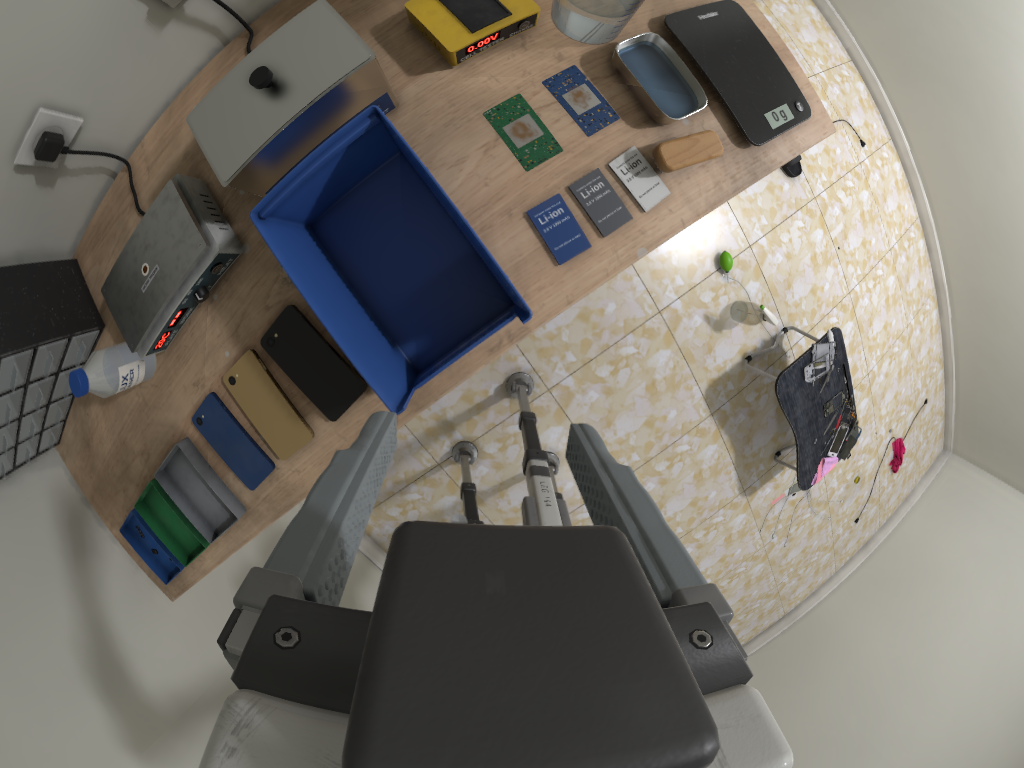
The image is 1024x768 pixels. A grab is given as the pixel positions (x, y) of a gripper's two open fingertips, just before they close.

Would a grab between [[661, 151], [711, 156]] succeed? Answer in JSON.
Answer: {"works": false, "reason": "too_narrow"}

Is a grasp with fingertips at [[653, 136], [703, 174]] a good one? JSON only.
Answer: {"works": true}

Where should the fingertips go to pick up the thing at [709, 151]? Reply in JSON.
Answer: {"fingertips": [[672, 134], [691, 175]]}

